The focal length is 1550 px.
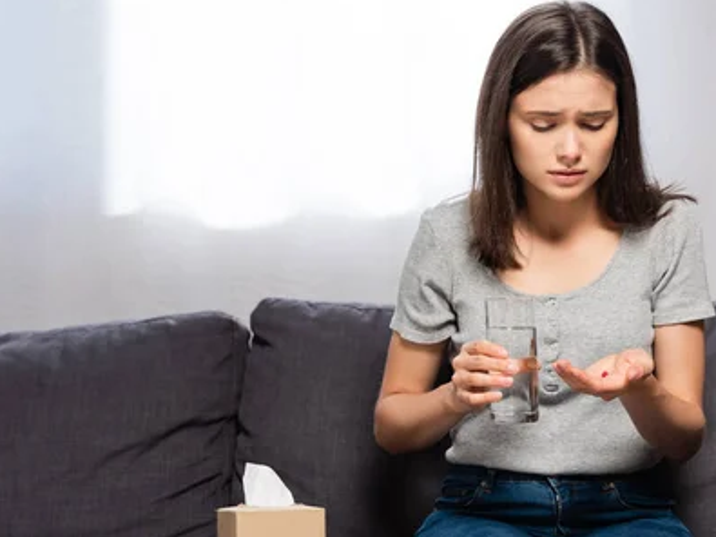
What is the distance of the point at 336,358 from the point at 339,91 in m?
0.69

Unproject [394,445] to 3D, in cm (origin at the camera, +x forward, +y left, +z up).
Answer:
(218, -5, -25)

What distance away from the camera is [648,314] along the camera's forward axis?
6.95 feet

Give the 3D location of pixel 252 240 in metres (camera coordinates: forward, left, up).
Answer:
(3.01, 0.20, 0.05)

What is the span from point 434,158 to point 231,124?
404 millimetres

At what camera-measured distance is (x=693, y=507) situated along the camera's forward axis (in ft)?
7.52

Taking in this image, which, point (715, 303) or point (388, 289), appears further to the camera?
point (388, 289)

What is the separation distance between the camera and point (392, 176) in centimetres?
296

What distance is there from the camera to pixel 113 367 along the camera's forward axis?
2.56 meters

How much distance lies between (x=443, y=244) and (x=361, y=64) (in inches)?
34.0

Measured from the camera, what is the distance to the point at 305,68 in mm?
3004

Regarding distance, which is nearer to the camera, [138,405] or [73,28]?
[138,405]

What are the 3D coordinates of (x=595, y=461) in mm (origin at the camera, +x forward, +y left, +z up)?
(2045, -313, -255)

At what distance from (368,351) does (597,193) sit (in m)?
0.49

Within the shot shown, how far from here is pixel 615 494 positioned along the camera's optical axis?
2.04 m

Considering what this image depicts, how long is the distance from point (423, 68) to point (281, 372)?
743 millimetres

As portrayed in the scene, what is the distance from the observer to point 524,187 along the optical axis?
2.22 metres

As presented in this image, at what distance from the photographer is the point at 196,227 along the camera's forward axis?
3.03 metres

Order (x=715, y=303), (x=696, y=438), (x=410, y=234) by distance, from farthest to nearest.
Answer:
(x=410, y=234) → (x=715, y=303) → (x=696, y=438)

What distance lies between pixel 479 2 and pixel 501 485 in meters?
1.19

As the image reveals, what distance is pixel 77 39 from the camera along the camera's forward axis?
3.07m

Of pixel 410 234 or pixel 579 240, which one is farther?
pixel 410 234

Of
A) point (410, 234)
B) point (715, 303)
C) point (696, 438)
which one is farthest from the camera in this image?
point (410, 234)
